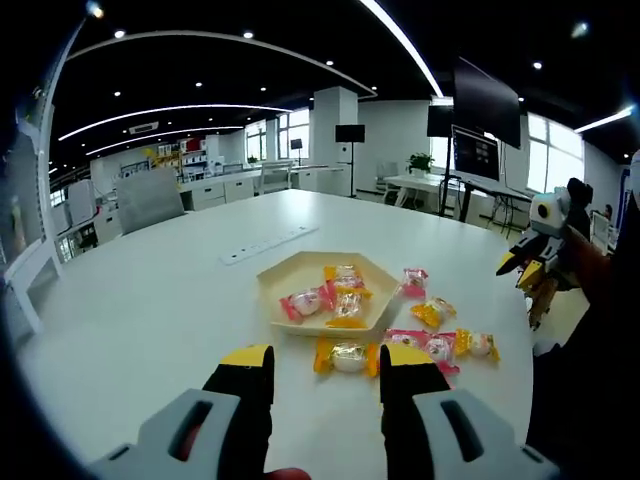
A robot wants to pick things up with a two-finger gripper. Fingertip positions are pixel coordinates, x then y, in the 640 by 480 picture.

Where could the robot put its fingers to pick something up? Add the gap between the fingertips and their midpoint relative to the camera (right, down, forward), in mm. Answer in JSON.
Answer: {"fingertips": [[420, 302], [449, 323]], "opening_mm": 61, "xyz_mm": [161, 102, 272]}

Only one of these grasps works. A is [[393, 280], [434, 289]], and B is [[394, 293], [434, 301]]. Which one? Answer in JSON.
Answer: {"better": "A", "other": "slips"}

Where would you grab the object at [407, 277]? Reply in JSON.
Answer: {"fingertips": [[397, 281], [429, 288]]}

